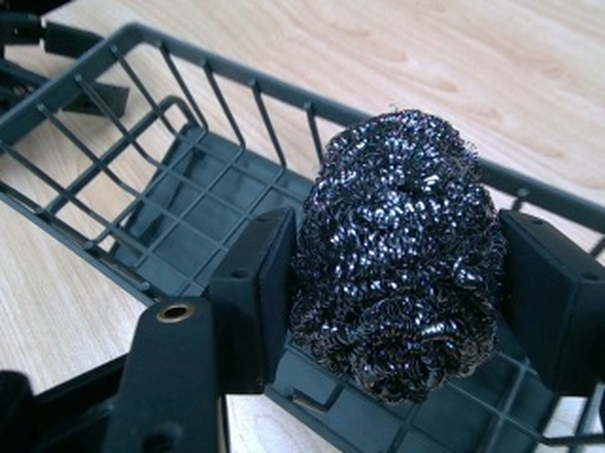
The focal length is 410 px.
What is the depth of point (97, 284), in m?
0.234
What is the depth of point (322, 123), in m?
0.281
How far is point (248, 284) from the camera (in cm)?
7.0
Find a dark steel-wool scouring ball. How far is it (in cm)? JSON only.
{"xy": [399, 250], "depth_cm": 7.5}
